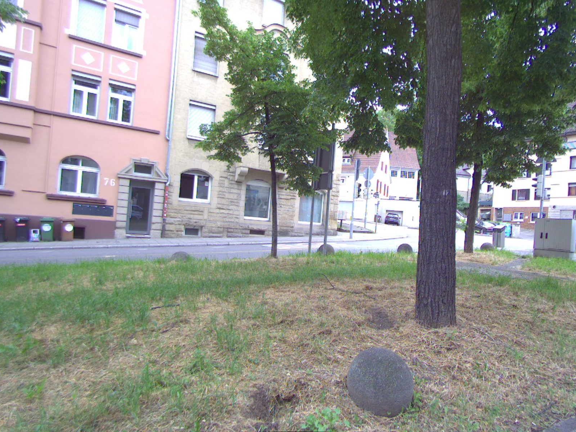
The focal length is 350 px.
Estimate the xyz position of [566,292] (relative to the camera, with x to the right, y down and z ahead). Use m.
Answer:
(4.54, 1.20, 5.62)

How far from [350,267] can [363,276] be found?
0.60m

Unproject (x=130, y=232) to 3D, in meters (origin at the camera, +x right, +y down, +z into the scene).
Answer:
(-7.10, 0.72, 16.28)

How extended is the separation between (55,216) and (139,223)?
3253 millimetres

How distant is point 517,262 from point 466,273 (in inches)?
168

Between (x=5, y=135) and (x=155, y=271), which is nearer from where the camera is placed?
(x=155, y=271)

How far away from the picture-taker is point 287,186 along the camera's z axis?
346 inches

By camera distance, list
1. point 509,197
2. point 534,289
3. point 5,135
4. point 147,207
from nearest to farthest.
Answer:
point 534,289
point 5,135
point 147,207
point 509,197

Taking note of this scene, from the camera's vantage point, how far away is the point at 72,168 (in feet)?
52.0

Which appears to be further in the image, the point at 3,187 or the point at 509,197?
the point at 509,197

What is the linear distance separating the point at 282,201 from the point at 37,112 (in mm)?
11526

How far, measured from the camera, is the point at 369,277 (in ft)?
19.9

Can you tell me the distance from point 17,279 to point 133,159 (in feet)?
39.1

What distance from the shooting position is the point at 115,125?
1597cm

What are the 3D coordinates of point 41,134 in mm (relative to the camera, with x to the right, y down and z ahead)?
(-9980, -3169, 14715)

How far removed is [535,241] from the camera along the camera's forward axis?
1239 cm

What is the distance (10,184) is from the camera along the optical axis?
14.3 metres

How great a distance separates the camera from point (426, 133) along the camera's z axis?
401 cm

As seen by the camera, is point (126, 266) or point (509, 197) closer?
point (126, 266)

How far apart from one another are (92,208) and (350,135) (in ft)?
44.4

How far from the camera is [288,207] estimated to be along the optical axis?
2009 centimetres

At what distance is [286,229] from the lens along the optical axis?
2001 cm

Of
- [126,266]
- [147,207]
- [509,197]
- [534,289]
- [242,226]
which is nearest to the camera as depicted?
[534,289]
